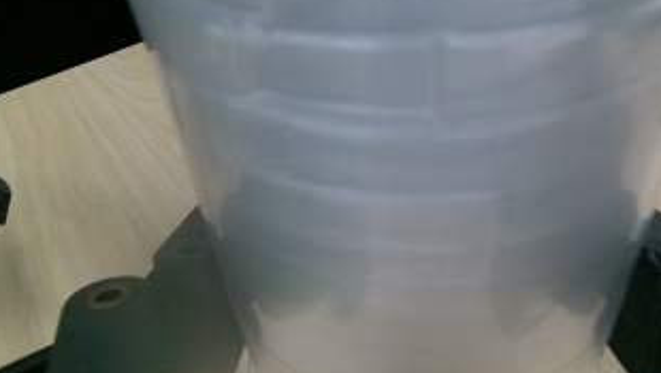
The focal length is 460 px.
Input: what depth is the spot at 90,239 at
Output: 0.274 m
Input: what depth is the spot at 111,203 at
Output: 0.293 m
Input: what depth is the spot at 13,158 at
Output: 0.342 m
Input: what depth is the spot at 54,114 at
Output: 0.379 m
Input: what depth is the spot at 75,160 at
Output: 0.332 m
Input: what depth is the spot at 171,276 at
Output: 0.075 m
